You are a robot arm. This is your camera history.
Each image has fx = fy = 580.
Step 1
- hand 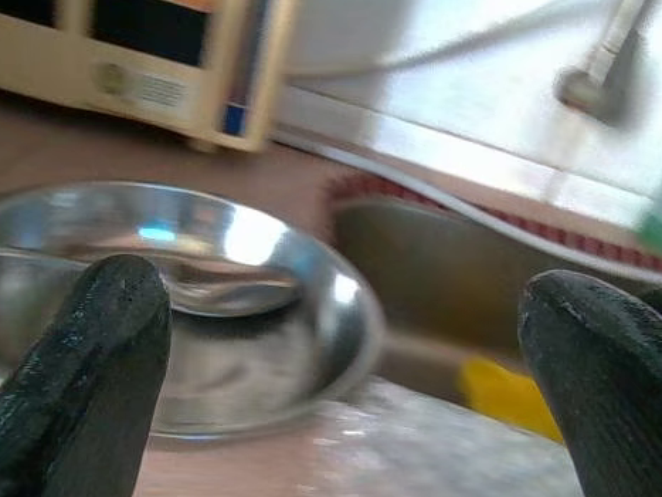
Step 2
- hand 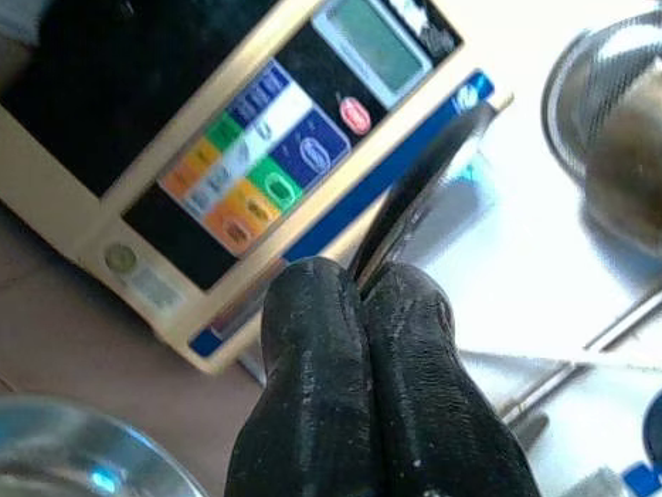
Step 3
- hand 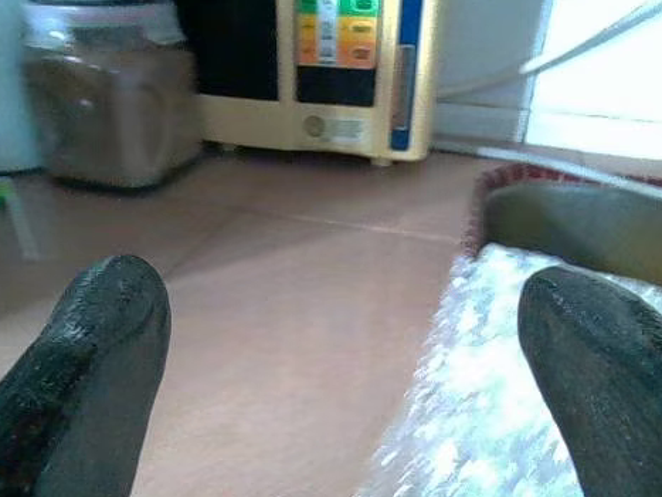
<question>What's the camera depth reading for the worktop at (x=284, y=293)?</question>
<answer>Around 0.357 meters</answer>
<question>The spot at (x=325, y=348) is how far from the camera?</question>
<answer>Around 0.313 meters</answer>
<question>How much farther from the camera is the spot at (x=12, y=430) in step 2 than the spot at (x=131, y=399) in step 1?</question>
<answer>0.138 meters</answer>
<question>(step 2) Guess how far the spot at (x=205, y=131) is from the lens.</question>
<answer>Around 0.325 meters</answer>
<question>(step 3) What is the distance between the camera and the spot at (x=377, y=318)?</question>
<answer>Around 0.338 meters</answer>
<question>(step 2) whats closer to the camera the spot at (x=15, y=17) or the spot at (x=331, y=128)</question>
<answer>The spot at (x=15, y=17)</answer>
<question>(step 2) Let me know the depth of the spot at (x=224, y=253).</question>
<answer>Around 0.347 meters</answer>
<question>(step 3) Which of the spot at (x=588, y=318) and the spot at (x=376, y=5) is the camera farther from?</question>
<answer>The spot at (x=376, y=5)</answer>
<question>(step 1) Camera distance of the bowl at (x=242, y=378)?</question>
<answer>Around 0.223 meters</answer>
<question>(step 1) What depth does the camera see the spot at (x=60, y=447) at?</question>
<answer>Around 0.058 meters</answer>
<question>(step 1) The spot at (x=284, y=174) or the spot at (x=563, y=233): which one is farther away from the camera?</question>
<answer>The spot at (x=563, y=233)</answer>
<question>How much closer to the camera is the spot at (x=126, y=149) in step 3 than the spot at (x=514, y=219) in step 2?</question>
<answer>0.084 meters</answer>
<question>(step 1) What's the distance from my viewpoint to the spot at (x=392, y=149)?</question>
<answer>Around 0.549 meters</answer>
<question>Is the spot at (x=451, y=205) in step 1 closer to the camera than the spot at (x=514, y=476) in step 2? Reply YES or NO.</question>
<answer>NO</answer>
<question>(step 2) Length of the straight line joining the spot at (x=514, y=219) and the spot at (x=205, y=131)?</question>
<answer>Around 0.317 meters</answer>
